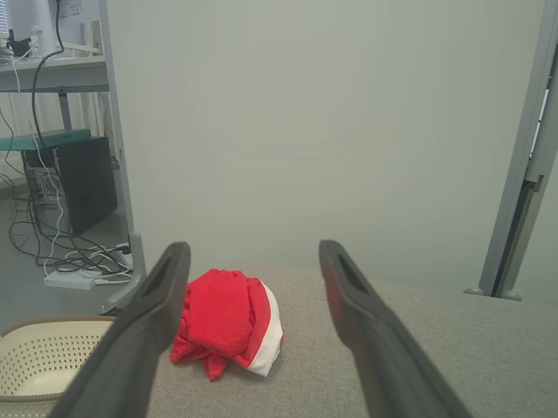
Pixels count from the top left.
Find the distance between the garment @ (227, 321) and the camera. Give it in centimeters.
about 31.3 cm
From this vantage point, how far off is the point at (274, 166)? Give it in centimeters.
about 81.9 cm
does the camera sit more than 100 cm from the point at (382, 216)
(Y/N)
N
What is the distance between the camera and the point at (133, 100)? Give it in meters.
about 0.870 m
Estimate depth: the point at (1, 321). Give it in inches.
about 37.1 in
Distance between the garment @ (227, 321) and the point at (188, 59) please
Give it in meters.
about 0.703 m
